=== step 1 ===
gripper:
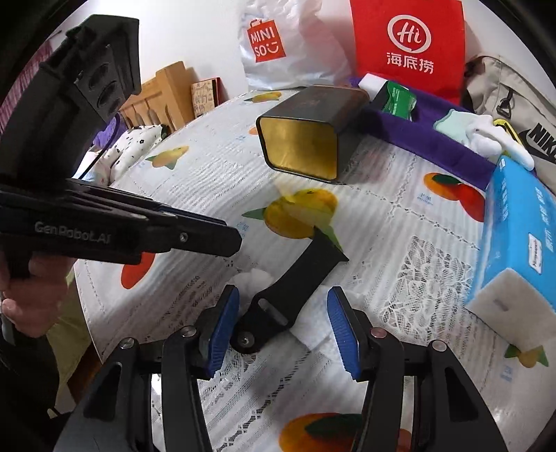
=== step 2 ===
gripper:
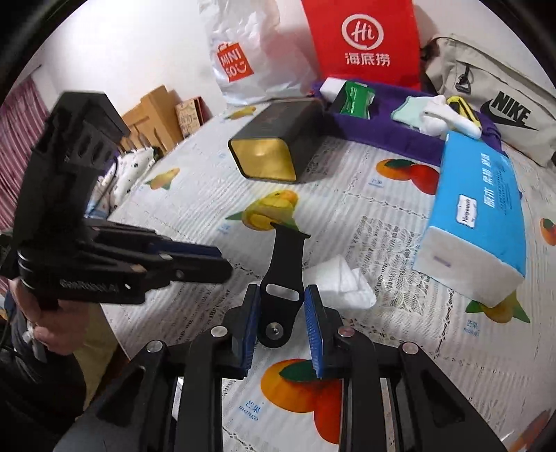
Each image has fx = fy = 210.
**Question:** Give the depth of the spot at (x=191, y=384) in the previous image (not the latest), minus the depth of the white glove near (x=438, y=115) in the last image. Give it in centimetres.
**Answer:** -11.8

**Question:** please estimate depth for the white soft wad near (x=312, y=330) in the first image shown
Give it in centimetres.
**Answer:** 11.7

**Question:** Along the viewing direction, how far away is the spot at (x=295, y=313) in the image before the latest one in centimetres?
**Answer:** 12.1

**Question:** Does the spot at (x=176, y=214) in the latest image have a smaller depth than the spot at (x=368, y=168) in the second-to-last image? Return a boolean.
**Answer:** False

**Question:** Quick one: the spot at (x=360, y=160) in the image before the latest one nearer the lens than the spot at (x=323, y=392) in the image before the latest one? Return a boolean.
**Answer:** False

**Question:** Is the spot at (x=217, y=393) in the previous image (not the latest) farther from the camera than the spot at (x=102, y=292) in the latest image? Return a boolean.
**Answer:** True

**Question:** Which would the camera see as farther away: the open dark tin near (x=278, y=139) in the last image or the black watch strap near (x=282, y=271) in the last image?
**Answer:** open dark tin

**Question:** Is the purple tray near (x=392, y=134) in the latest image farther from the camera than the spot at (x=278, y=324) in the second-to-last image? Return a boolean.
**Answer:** True

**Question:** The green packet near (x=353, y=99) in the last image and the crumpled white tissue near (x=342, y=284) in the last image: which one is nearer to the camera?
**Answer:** crumpled white tissue

